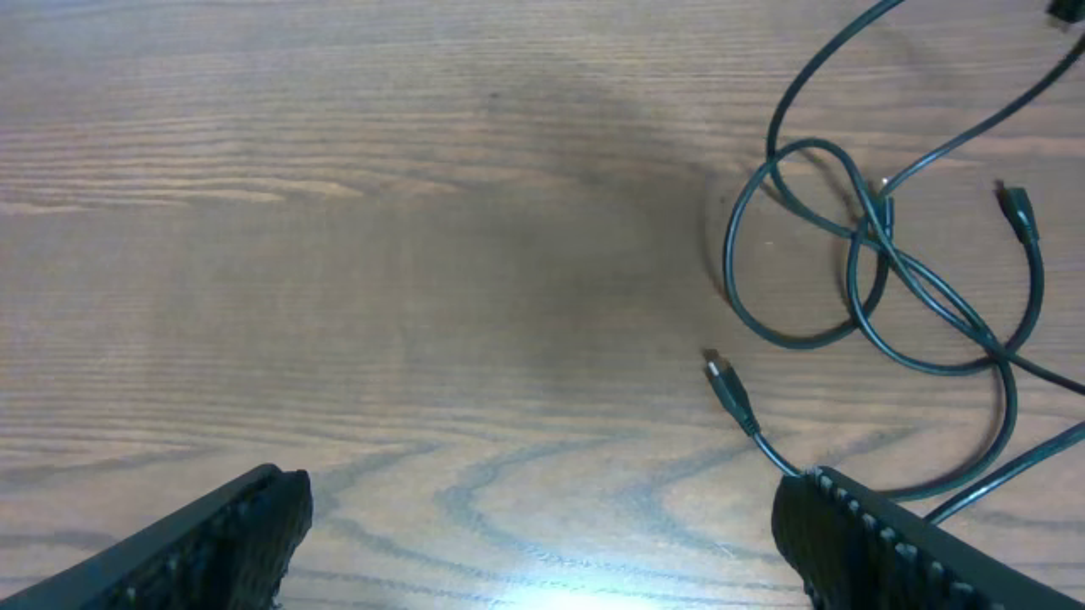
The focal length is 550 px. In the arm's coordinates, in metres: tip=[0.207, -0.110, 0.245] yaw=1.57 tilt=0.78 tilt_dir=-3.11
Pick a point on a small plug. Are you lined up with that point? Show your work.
Small plug: pixel (724, 382)
Spot straight below the gripper: (557, 492)
Gap right in the image ≈ 0.106 m
Gap up in the image ≈ 0.068 m
Image right, in the arm's axes = (cos(yaw), sin(yaw)) = (cos(1.57), sin(1.57)) = (0.001, 1.000)
Image up, in the arm's axes = (-sin(yaw), cos(yaw)) = (-1.000, 0.001)
Move = gap right * image right + gap up * image up = 0.106 * (0.001, 1.000) + 0.068 * (-1.000, 0.001) = (-0.068, 0.106) m
Goal = tip + move = (0.207, -0.110) + (-0.068, 0.106) = (0.139, -0.004) m
Distance to move = sqrt((-0.068)^2 + 0.106^2) = 0.126 m
Lined up (within 0.02 m)? 0.126 >= 0.02, so no
